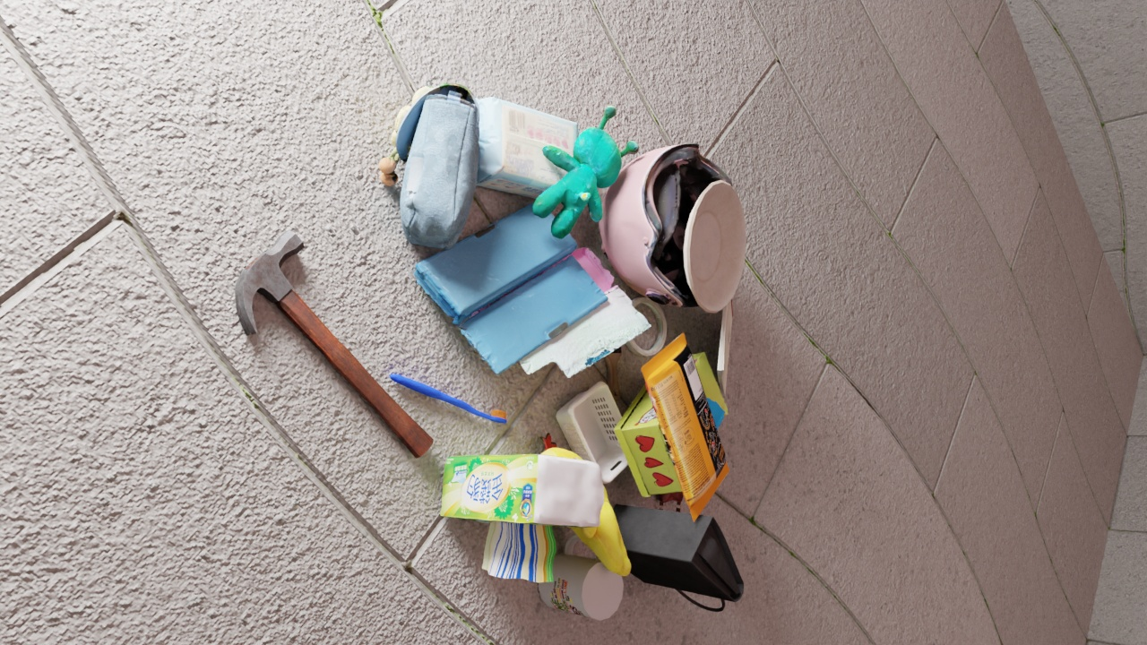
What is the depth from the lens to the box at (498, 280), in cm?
107.6
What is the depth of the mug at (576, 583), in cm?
110.8
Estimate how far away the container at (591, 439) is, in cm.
117.3
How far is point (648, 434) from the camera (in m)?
1.19
